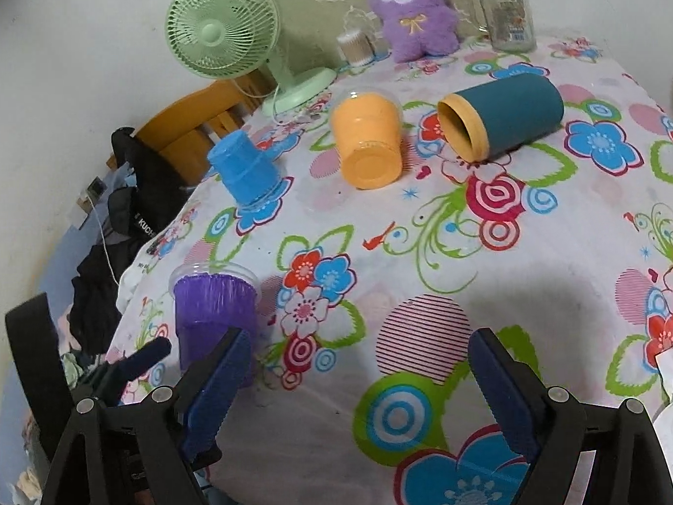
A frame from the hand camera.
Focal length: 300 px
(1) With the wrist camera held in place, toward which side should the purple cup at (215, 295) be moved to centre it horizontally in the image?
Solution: Right
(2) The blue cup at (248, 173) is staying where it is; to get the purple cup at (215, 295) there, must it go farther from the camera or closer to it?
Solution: Farther
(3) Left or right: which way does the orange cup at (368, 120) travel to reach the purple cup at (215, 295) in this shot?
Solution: Left
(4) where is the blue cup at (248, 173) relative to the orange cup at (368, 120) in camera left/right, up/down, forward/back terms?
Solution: 13.2 cm left, 2.7 cm down, 7.1 cm forward
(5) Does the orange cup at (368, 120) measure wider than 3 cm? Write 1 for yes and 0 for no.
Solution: 1
